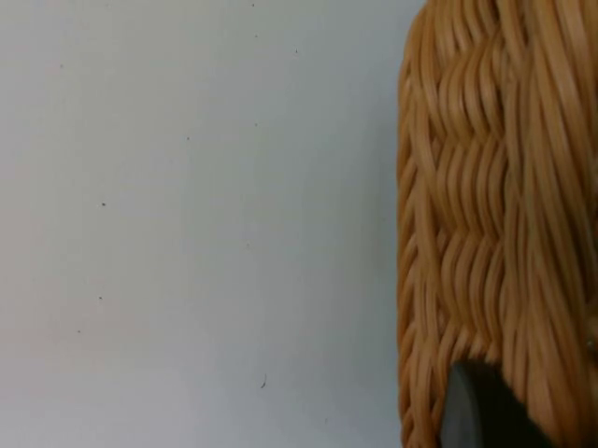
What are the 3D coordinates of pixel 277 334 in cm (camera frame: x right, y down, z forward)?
(-1.1, 4.5, 25.6)

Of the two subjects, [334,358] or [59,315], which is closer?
[59,315]

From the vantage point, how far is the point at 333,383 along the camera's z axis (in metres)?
0.278

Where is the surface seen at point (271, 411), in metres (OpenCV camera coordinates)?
(-0.014, 0.079, 0.255)

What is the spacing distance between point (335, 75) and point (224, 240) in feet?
0.314

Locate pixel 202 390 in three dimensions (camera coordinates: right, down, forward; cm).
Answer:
(-4.1, 6.4, 23.4)

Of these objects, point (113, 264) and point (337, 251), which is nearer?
point (113, 264)

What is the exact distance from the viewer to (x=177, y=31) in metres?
0.221

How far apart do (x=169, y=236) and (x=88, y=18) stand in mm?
82

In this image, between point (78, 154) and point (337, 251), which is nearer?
point (78, 154)

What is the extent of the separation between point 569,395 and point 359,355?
0.637ft

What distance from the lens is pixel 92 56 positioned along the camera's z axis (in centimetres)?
20.3

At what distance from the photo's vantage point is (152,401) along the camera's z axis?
221 mm

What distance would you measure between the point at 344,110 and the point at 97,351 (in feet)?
0.499

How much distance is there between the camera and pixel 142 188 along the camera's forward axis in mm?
215

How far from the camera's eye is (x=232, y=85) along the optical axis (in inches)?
9.29

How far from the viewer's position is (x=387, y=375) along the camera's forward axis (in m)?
0.300

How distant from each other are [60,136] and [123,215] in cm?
3.4

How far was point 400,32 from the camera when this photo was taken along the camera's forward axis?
291 mm

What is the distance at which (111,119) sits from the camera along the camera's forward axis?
207 millimetres

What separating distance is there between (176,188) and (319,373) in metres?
0.113
